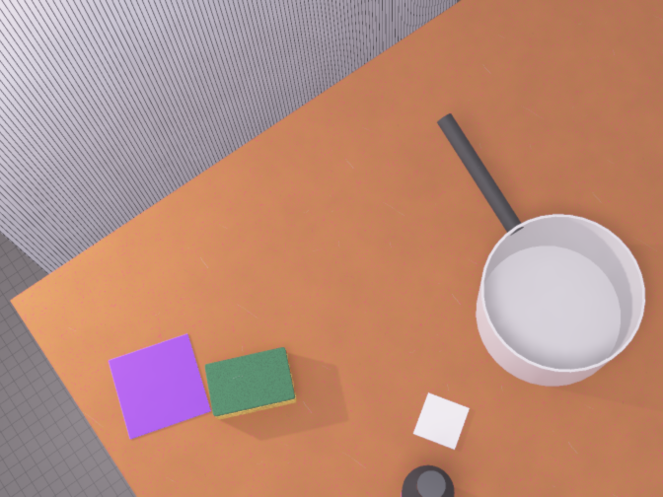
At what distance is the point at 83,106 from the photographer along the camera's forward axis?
1700 millimetres

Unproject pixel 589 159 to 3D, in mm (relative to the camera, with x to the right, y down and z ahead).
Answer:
(359, -124, 1431)

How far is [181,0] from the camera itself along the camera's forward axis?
162.4cm

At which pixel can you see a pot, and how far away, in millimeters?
(552, 288), 1374 millimeters

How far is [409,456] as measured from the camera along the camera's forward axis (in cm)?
132.2

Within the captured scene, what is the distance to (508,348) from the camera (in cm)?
124.1

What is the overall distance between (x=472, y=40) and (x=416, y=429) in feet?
1.862

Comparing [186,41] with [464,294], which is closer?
[464,294]

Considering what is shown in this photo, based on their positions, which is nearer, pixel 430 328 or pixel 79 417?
pixel 430 328

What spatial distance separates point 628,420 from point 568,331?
0.136 m

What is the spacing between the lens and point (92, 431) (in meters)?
2.030

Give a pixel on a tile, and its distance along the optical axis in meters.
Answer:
(441, 421), 1.330 meters

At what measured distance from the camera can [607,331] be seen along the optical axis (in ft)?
4.438

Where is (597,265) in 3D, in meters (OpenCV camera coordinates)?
(0.357, 0.023, 1.380)

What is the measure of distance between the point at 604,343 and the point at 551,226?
17.4 cm

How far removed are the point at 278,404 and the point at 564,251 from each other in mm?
434

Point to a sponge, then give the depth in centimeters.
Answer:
[250,383], 132.8 centimeters

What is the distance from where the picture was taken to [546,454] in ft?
4.309

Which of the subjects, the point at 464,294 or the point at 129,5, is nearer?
the point at 464,294

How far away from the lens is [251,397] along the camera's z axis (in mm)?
1322
